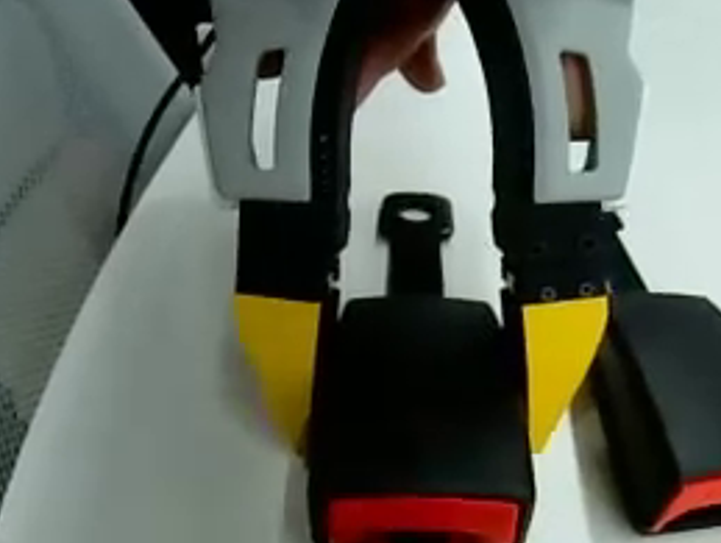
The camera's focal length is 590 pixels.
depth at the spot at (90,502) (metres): 0.156
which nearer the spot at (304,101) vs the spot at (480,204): spot at (304,101)
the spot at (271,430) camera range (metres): 0.174
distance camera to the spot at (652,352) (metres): 0.156
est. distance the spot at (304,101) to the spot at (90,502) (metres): 0.129
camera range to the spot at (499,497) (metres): 0.123
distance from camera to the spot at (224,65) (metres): 0.130
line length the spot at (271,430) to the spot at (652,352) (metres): 0.117
